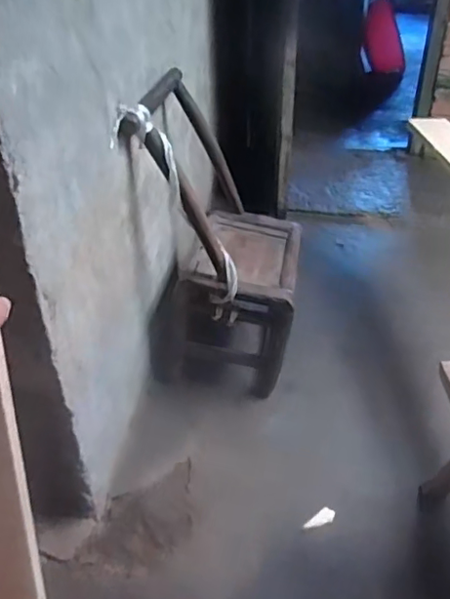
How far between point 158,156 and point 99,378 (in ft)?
1.384

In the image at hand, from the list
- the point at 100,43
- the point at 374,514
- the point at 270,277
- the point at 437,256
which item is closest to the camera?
the point at 100,43

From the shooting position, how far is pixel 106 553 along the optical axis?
39.92 inches

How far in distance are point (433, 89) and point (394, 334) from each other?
1523 millimetres

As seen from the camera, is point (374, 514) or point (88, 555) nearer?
point (88, 555)

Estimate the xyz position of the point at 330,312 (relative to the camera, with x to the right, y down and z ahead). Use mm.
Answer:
(304, 38, 1583)

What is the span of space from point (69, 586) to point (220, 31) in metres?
2.214

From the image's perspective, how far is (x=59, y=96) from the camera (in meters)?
0.770

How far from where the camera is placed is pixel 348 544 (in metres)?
1.048

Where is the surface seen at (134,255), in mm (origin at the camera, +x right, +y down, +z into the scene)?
(-183, -90, 1142)

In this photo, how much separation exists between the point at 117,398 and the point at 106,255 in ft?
1.008

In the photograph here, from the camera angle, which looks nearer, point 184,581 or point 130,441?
point 184,581

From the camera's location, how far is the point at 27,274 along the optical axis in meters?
0.729

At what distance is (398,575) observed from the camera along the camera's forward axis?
3.303 feet

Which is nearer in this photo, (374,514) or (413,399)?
(374,514)

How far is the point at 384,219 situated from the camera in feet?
7.068

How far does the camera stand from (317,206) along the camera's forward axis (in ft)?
7.219

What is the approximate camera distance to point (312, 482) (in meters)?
1.174

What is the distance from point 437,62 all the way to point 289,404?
1.861 m

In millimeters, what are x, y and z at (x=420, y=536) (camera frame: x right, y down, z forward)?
(386, 468, 1069)

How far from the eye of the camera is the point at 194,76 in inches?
65.58

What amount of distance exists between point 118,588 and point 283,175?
1.410 metres

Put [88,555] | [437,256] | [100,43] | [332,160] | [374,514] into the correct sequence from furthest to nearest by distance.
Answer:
[332,160]
[437,256]
[374,514]
[88,555]
[100,43]
